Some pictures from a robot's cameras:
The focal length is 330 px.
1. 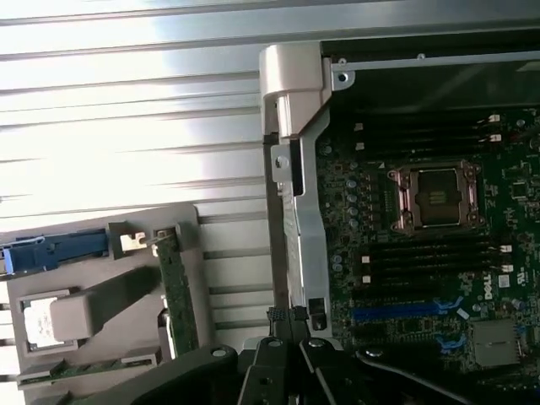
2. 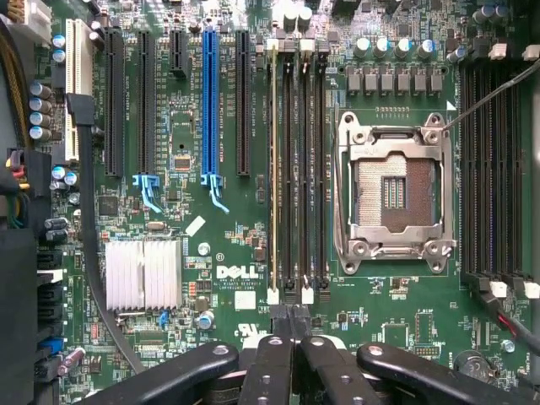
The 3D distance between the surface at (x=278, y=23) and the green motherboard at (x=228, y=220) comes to 132 mm.
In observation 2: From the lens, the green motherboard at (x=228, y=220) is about 213 mm away.
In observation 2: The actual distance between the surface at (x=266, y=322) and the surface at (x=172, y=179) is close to 110 mm.
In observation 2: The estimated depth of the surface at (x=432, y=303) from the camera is 214 mm.
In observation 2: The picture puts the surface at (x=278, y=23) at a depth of 214 mm.
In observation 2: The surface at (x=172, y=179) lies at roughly 213 mm from the camera.
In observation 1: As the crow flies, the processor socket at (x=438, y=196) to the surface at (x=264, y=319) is 233 mm.
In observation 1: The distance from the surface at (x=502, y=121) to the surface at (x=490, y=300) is 194 mm.
